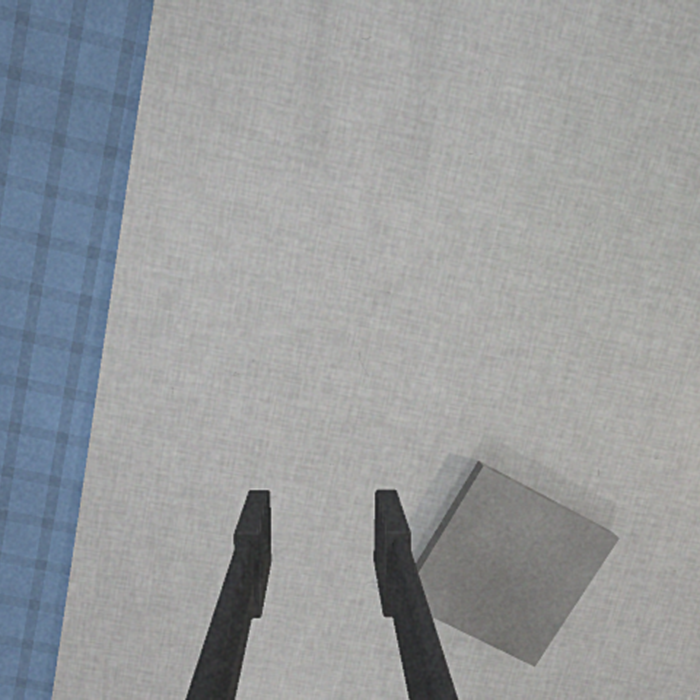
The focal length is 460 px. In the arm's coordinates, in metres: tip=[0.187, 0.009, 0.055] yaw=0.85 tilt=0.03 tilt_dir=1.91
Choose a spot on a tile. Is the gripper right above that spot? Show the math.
Tile: pixel (509, 563)
Where the gripper would land: (321, 453)
Gap right in the image: about 0.081 m
Gap up in the image: about -0.048 m
Image right, in the arm's axes = (cos(yaw), sin(yaw)) = (cos(0.85), sin(0.85)) = (0.660, 0.751)
Image up, in the arm's axes = (-sin(yaw), cos(yaw)) = (-0.751, 0.660)
Move = gap right * image right + gap up * image up = 0.081 * (0.660, 0.751) + (-0.048) * (-0.751, 0.660) = (0.090, 0.029) m
Target = tip + move = (0.187, 0.009) + (0.090, 0.029) = (0.277, 0.038) m
Distance to move = sqrt(0.090^2 + 0.029^2) = 0.095 m
Lined up (within 0.02 m)? 0.095 >= 0.02, so no
